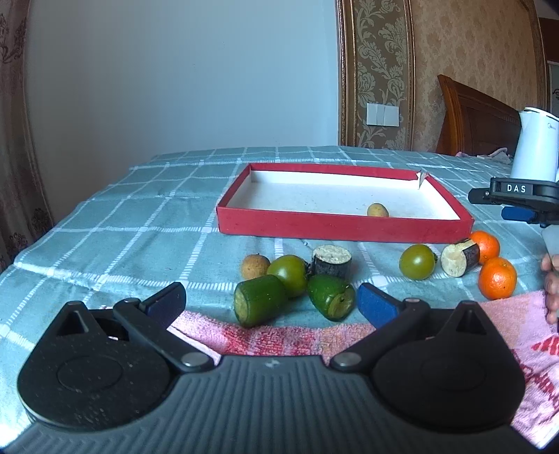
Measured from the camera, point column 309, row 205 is 358 millimeters away.
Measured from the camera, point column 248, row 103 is 864 millimeters away.
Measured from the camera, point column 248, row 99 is 857 millimeters away.
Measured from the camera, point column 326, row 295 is 174 millimeters away.
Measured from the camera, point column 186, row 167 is 573 millimeters away.
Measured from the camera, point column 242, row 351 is 143 millimeters away.
